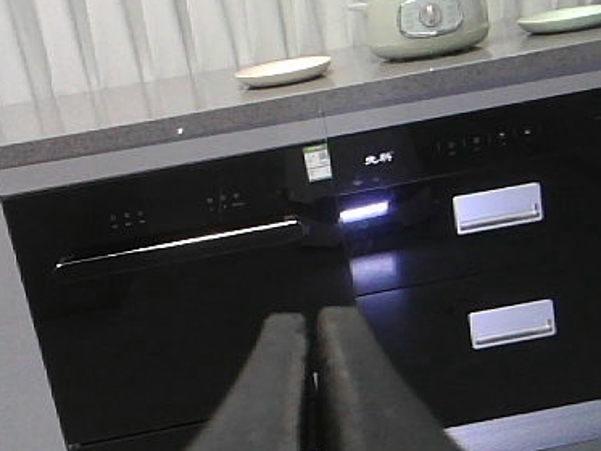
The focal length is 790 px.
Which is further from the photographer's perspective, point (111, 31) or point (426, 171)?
point (111, 31)

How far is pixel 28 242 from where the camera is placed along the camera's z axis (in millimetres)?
1447

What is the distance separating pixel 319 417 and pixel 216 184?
1349 mm

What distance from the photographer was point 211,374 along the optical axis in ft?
5.10

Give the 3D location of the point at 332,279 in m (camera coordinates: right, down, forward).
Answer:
(0.061, 0.102, 1.514)

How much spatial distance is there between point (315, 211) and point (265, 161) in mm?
133

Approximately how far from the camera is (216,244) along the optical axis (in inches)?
57.39

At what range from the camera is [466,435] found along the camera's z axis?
1.64 meters

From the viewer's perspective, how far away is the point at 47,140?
1.40m

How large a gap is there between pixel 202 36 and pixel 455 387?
1.04 meters

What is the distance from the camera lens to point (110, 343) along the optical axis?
1.52m

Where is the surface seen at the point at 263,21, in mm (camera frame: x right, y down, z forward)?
(-93, -512, 1972)

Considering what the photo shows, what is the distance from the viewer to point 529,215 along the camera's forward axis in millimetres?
1501

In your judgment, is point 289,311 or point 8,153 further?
point 289,311

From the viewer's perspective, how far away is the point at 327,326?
0.11m

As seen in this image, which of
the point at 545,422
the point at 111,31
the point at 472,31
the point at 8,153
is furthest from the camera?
the point at 111,31

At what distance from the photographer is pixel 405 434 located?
84mm

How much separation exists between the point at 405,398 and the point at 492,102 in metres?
1.40

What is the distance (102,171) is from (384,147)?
19.96 inches

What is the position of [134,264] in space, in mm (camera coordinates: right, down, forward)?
(-301, 71, 1460)

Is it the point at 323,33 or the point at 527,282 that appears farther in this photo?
the point at 323,33

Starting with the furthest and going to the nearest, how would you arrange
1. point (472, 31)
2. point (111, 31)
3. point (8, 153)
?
point (111, 31) → point (472, 31) → point (8, 153)
